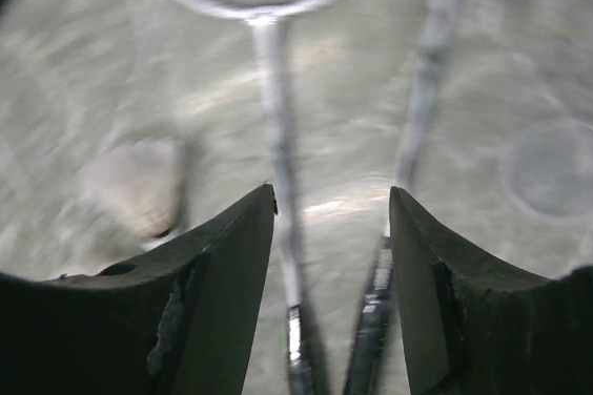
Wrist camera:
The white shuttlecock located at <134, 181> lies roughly 25.0 cm from the fingertips.
